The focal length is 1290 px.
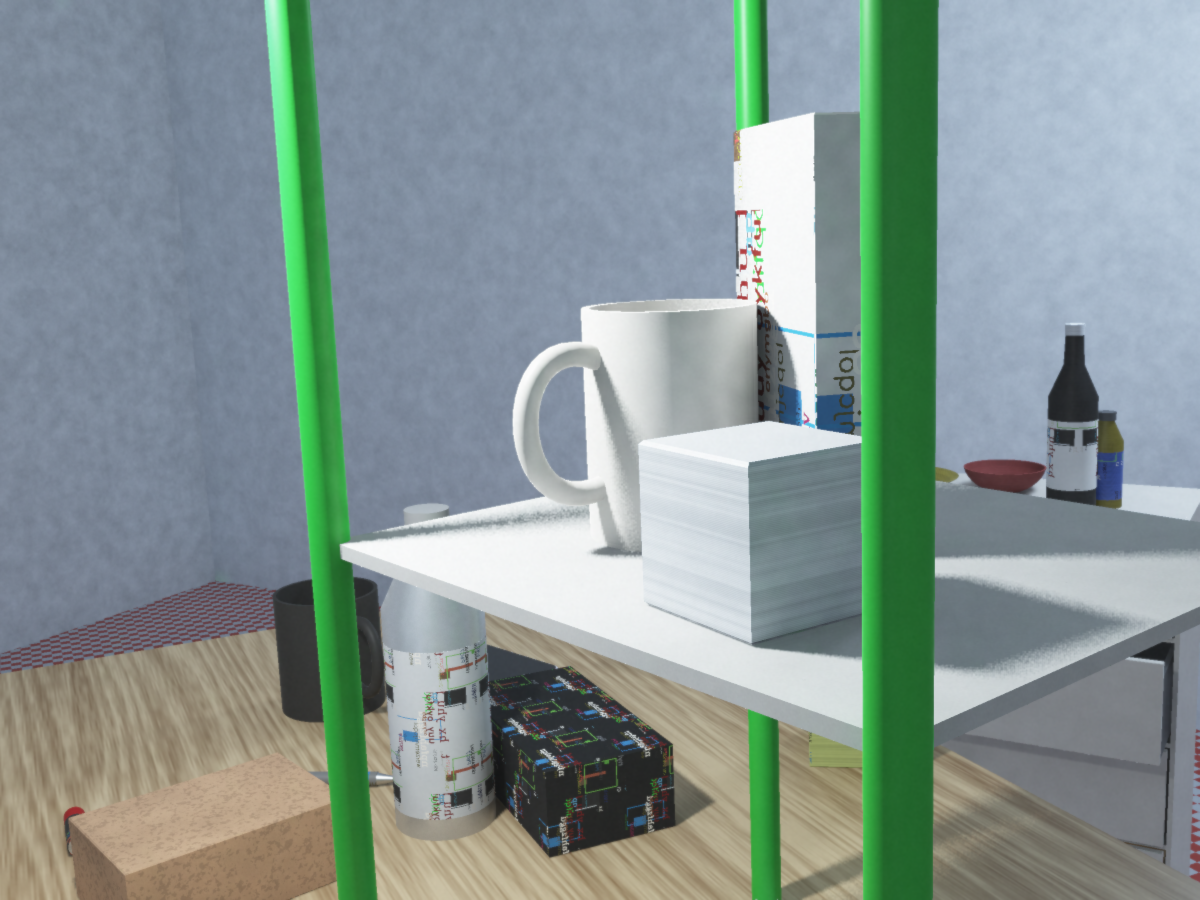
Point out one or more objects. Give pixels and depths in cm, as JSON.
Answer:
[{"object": "block", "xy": [753, 528], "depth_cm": 39.2}, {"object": "box", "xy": [577, 762], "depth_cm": 83.2}]

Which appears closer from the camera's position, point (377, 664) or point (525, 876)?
point (525, 876)

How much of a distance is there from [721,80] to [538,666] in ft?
9.281

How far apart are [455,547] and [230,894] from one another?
35.9cm

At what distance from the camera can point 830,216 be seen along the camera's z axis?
1.550 feet

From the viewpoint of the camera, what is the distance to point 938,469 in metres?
2.340

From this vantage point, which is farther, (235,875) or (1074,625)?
(235,875)

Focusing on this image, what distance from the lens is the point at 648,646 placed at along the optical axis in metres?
0.403

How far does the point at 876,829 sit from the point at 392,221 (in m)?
4.194

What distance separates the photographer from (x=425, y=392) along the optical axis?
4.408 m

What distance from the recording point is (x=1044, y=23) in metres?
3.217

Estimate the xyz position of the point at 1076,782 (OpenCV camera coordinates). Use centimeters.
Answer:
(76.3, 53.3, 206.9)

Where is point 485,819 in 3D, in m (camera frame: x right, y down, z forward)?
(-0.078, 0.251, 0.876)

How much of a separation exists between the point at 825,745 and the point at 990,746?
1306 millimetres

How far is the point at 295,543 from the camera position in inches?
190.77

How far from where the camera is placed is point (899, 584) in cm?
30.8

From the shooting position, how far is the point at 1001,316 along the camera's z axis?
3.393 m

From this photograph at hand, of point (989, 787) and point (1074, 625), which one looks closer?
point (1074, 625)
